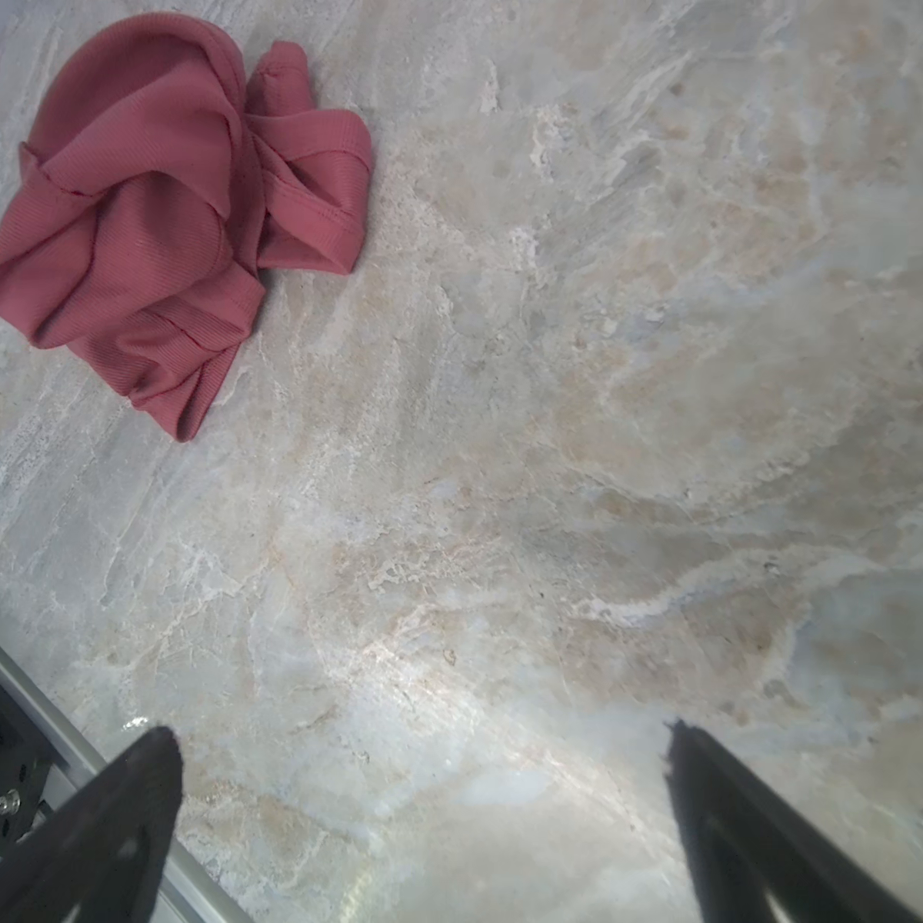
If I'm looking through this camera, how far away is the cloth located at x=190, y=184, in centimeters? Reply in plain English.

The z-distance from the camera to the cloth located at x=190, y=184 is 23.0 cm.

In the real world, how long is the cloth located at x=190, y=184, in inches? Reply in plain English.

Tip to tip, the cloth located at x=190, y=184 measures about 7.7 in.

